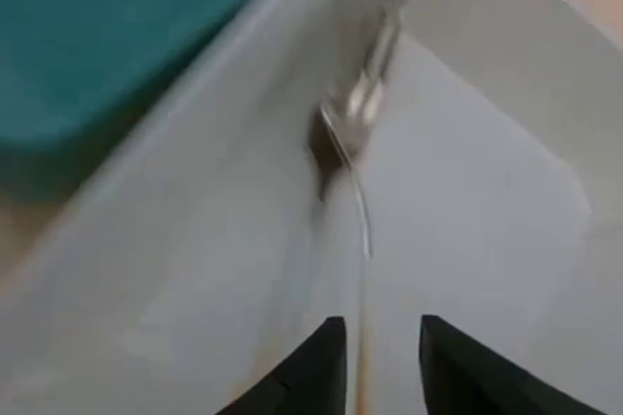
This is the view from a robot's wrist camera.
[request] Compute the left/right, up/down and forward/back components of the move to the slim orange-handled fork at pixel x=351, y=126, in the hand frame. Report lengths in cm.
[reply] 0.9 left, 4.1 up and 7.4 forward
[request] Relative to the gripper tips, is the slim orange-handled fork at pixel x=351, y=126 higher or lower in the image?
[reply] higher
